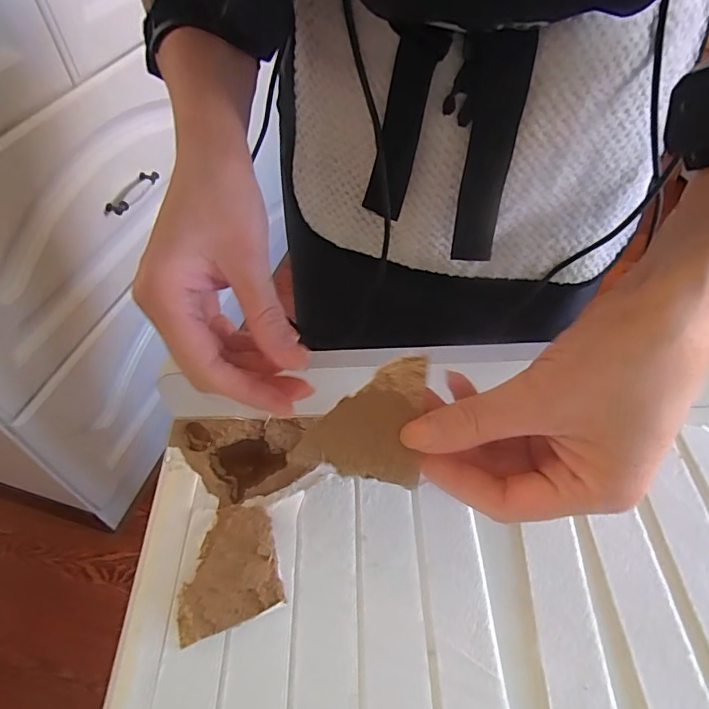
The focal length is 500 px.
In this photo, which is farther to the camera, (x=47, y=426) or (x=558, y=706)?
(x=47, y=426)

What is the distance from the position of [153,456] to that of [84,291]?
0.43 meters

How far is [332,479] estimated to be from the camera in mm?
287

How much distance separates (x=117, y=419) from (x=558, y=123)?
2.897 ft

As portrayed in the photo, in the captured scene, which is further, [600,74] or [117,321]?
[117,321]

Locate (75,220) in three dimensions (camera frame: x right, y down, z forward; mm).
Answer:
(-423, -204, 757)

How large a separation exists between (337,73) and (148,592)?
1.171ft

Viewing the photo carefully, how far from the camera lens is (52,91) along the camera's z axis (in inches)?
26.78

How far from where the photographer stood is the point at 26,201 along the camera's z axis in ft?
2.22

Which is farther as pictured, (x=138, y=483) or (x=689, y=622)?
(x=138, y=483)

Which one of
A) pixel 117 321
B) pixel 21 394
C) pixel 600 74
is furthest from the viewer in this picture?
pixel 117 321

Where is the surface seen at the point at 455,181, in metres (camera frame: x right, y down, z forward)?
(0.076, -0.130, 0.374)

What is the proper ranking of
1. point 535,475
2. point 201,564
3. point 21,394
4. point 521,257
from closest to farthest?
point 535,475
point 201,564
point 521,257
point 21,394

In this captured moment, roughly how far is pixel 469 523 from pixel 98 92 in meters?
0.81

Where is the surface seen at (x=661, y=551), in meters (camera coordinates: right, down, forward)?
(0.159, 0.102, 0.258)

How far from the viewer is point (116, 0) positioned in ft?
2.43

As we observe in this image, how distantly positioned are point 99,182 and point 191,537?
0.71m

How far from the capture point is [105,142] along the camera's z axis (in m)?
0.78

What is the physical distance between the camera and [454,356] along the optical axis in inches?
11.23

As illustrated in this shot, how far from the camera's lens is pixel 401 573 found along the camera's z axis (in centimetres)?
25.3

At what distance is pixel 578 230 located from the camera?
16.01 inches

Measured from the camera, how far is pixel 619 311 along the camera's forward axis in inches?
7.33

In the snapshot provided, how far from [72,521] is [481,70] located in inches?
45.48
